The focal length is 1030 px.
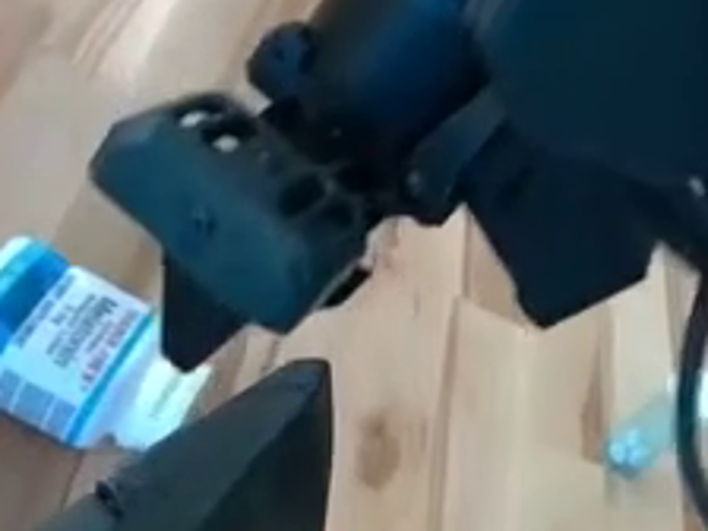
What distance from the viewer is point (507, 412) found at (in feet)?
1.542

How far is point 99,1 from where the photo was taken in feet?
1.709

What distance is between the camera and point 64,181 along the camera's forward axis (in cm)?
44.7

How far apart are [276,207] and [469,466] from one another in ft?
0.802

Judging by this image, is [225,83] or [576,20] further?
[225,83]

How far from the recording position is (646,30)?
0.568 ft

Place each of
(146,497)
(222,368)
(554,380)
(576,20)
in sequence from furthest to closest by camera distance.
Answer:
(554,380) > (222,368) > (576,20) > (146,497)

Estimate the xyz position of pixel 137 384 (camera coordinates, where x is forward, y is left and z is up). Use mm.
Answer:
(378, 75, -42)

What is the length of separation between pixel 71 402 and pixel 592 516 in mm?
233

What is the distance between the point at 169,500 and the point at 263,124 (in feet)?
0.587

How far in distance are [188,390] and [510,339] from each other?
6.66 inches

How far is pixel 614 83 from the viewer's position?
0.584 feet

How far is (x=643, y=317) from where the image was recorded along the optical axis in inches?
21.66

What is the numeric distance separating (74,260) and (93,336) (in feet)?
0.236

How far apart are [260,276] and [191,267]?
1.7cm

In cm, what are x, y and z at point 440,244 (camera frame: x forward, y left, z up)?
(51.9, -4.5, 1.1)

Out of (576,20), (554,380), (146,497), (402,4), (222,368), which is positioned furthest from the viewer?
(554,380)

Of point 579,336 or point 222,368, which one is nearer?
point 222,368

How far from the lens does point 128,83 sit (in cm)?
49.6

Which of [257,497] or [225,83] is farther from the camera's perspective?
[225,83]

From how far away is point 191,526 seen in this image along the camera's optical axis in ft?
0.232

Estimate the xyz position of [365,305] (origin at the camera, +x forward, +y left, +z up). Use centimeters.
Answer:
(47.4, -0.7, -1.8)

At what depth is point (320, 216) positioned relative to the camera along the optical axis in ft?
0.769
